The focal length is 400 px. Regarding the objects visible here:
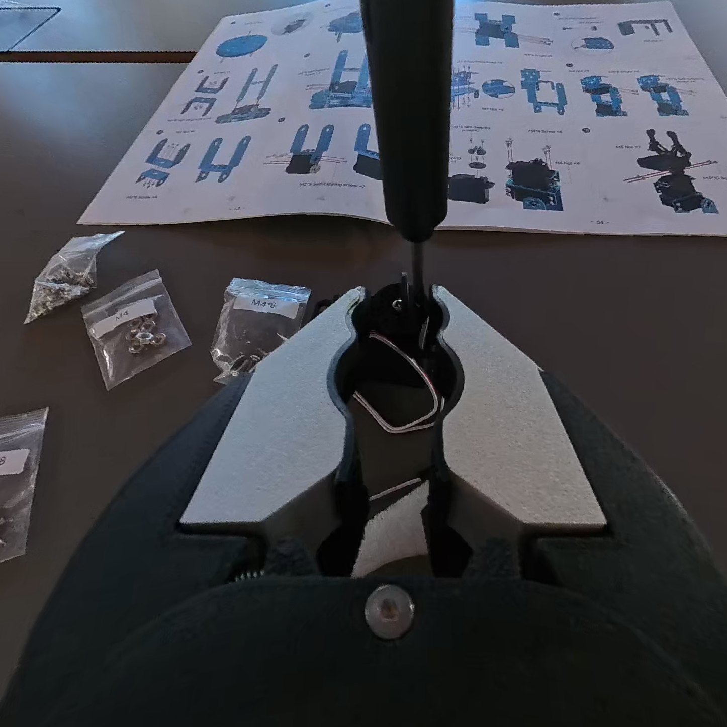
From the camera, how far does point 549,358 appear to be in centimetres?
17.6

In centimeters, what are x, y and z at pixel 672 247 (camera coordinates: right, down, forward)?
(16.3, -6.1, 19.2)

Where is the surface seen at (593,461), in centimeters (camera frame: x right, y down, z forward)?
(4.2, 1.7, 7.1)

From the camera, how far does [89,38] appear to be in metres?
0.390

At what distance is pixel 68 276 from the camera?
0.234 metres

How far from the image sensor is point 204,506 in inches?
2.83

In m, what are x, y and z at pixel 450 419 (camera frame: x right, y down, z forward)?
(0.018, 0.011, 0.082)

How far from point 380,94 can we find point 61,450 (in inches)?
7.71

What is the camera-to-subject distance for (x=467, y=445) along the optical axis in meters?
0.077

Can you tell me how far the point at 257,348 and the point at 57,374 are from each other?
96mm

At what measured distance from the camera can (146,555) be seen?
66 millimetres

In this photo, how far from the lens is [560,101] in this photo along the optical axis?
0.851 feet

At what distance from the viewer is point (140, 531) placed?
0.069 m

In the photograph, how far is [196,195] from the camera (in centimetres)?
25.7

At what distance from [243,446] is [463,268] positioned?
0.524ft
